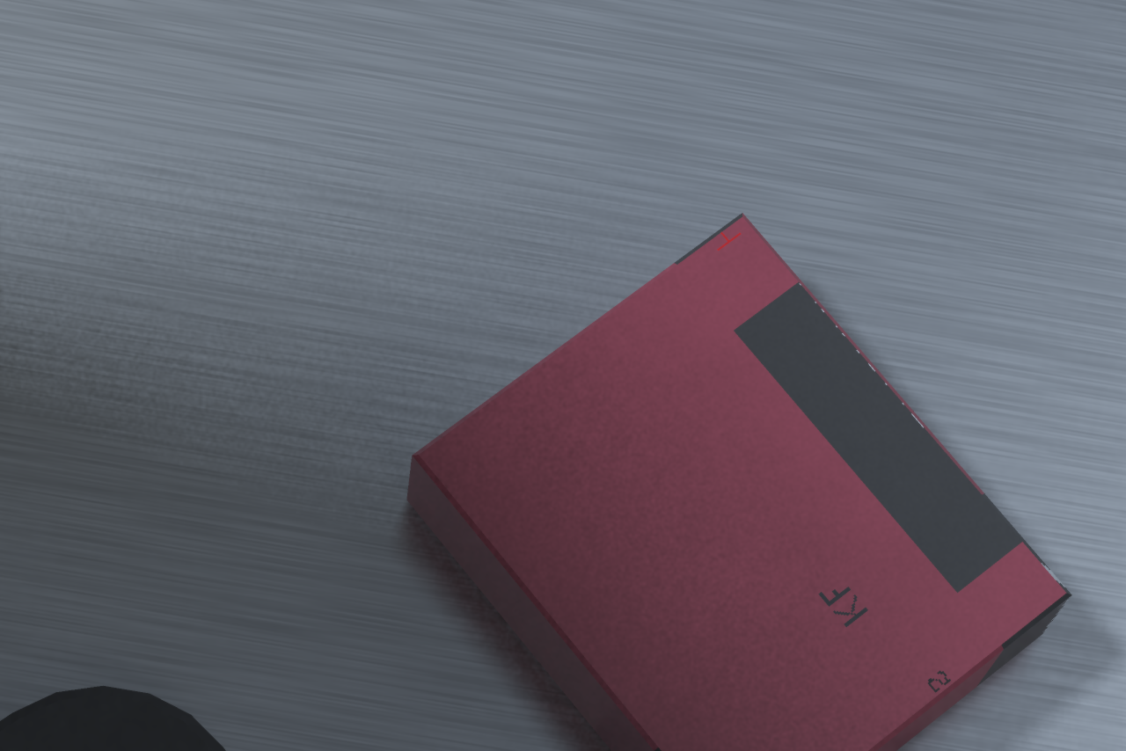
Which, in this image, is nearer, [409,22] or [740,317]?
[740,317]

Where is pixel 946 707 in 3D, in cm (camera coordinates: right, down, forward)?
(6.6, 5.7, 62.3)

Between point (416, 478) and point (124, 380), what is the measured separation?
5.9 cm

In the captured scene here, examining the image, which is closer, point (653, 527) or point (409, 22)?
point (653, 527)

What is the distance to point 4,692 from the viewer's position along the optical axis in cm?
61.8

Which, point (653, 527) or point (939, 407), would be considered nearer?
point (653, 527)

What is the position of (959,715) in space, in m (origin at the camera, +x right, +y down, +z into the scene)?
(0.069, 0.059, 0.630)

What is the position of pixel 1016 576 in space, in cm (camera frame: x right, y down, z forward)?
(7.7, 3.4, 61.1)

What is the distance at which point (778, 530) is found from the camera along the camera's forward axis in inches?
24.02

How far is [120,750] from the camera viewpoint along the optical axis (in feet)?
1.988

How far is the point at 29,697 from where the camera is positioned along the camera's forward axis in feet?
2.027

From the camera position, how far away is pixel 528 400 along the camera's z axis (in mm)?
615

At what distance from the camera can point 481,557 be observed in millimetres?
614

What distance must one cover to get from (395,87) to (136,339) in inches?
2.67

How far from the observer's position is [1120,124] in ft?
2.198

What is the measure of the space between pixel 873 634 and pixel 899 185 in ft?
0.320

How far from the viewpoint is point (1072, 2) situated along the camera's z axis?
2.224 ft

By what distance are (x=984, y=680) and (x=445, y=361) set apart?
0.111 metres

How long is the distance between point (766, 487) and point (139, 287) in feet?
0.394

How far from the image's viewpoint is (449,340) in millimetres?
646

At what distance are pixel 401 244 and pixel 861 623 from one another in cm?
11.2
